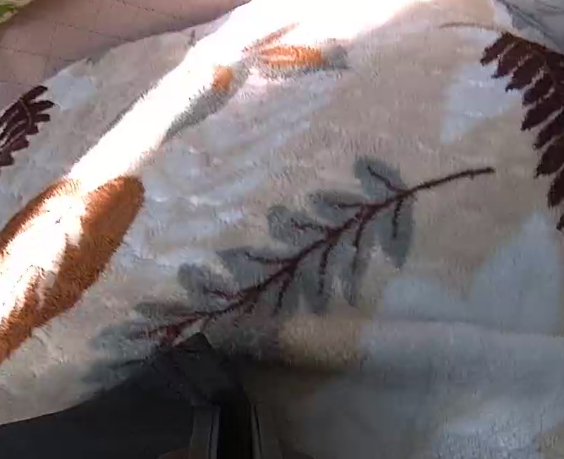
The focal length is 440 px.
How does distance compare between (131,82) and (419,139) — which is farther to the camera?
(131,82)

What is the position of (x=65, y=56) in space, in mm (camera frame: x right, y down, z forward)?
(-190, -168, 342)

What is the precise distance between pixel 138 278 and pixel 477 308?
0.450 ft

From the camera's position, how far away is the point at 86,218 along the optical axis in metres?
0.218

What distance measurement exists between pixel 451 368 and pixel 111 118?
0.863ft

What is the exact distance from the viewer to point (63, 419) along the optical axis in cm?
13.7

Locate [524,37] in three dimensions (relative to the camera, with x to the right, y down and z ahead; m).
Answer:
(0.152, -0.124, 0.220)

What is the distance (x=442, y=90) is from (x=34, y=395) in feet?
0.804

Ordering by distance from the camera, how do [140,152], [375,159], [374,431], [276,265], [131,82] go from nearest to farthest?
[374,431], [276,265], [375,159], [140,152], [131,82]

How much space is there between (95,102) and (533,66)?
301 millimetres

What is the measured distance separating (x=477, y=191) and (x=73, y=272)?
18.8cm

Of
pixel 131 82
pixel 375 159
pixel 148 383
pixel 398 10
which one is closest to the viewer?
pixel 148 383

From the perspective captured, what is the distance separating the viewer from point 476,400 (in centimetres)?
11.7

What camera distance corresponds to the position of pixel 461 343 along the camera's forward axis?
129 mm

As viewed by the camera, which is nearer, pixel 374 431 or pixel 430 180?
pixel 374 431

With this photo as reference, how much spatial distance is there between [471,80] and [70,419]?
9.70 inches

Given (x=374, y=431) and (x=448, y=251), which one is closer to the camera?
(x=374, y=431)

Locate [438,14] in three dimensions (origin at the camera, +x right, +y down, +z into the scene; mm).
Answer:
(108, -148, 256)

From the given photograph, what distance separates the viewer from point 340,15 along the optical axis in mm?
288

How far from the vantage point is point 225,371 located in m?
0.138

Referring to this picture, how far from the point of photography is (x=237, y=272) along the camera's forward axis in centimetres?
16.8

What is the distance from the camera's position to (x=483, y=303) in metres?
0.136

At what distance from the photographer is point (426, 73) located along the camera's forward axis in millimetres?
219
